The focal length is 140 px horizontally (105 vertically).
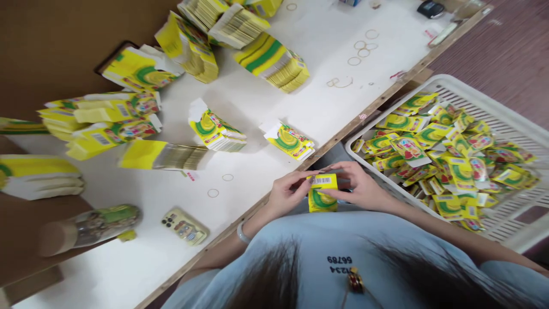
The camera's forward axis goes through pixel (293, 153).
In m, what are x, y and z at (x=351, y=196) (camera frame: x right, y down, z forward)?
(0.099, 0.097, 0.233)

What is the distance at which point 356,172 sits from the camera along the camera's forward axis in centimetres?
23.4

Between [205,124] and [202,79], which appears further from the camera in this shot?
[202,79]

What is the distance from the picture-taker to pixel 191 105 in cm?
36.5

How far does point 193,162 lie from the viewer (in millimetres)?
399

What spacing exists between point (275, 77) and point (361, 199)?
0.409 m

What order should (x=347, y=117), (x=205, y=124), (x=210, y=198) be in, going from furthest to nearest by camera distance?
(x=210, y=198), (x=347, y=117), (x=205, y=124)

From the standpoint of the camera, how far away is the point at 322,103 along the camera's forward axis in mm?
387

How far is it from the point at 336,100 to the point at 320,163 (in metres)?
0.239

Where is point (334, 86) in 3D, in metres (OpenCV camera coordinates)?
(0.115, -0.246, 0.383)

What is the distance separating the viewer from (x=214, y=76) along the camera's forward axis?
15.77 inches

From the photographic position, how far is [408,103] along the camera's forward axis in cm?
44.2

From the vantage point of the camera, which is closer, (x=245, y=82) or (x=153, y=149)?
(x=153, y=149)

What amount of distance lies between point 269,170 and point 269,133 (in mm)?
141

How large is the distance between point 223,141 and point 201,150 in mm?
121

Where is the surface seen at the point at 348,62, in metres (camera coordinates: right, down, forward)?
(0.153, -0.335, 0.379)

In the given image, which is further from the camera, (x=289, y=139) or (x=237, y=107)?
(x=237, y=107)

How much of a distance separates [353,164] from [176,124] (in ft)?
1.745

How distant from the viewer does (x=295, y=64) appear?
0.351m

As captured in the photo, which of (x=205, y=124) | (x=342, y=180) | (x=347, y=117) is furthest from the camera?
(x=347, y=117)

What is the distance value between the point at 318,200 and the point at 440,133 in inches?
17.46

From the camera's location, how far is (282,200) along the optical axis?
0.783ft

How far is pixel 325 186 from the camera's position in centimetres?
25.1
